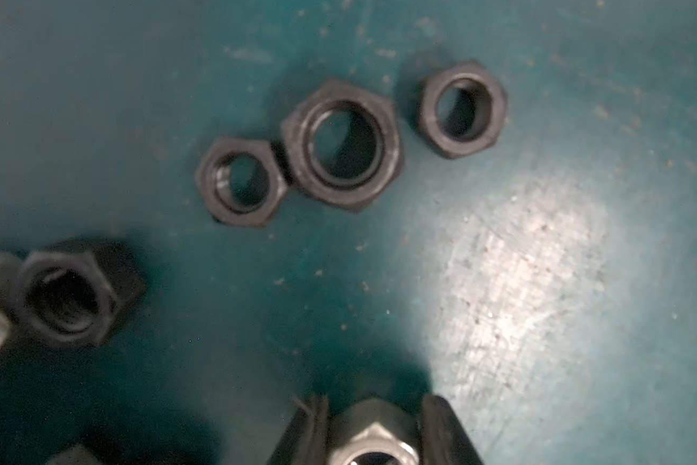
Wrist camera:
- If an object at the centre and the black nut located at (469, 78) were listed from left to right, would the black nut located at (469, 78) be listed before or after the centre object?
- after
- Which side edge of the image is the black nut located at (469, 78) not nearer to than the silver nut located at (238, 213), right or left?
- left
